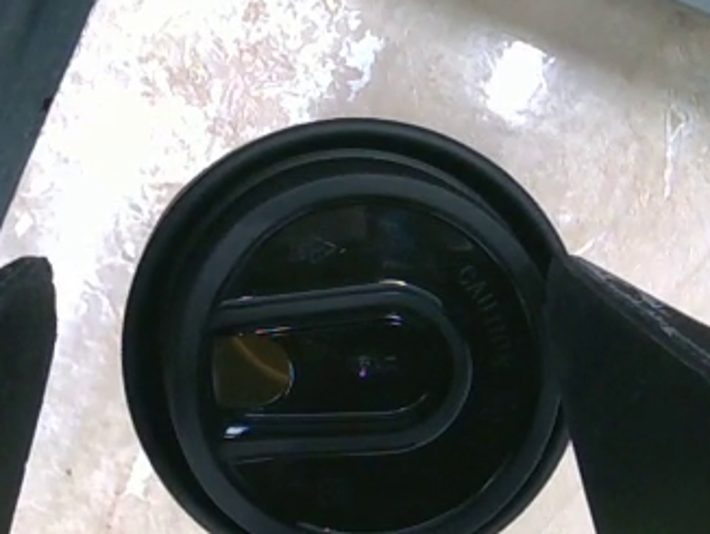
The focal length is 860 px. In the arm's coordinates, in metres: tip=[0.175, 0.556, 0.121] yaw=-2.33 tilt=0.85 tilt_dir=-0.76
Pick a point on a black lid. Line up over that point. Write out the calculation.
Black lid: pixel (340, 389)
Going straight down, the gripper lands at: (299, 271)
Offset right in the picture: about 0.008 m
Offset up in the picture: about -0.021 m
Picture right, in the arm's axes = (cos(yaw), sin(yaw)) = (cos(-2.33), sin(-2.33)) = (-0.688, -0.725)
Picture up, in the arm's axes = (-sin(yaw), cos(yaw)) = (0.725, -0.688)
Move = offset right * picture right + offset up * picture up = 0.008 * (-0.688, -0.725) + (-0.021) * (0.725, -0.688) = (-0.021, 0.009) m
Target = tip + move = (0.175, 0.556) + (-0.021, 0.009) = (0.154, 0.565) m
Length of the move = sqrt((-0.021)^2 + 0.009^2) = 0.023 m
Lined up already (within 0.02 m)? 0.023 >= 0.02, so no
